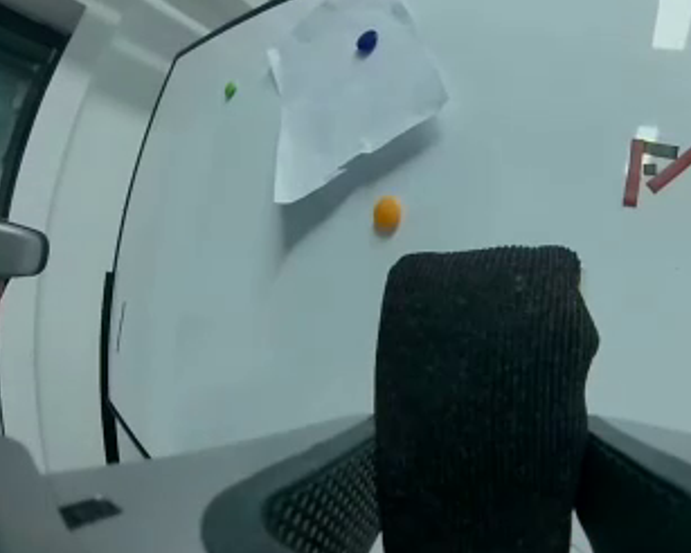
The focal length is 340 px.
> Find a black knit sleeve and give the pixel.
(478, 430)
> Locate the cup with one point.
I can't spot any cup.
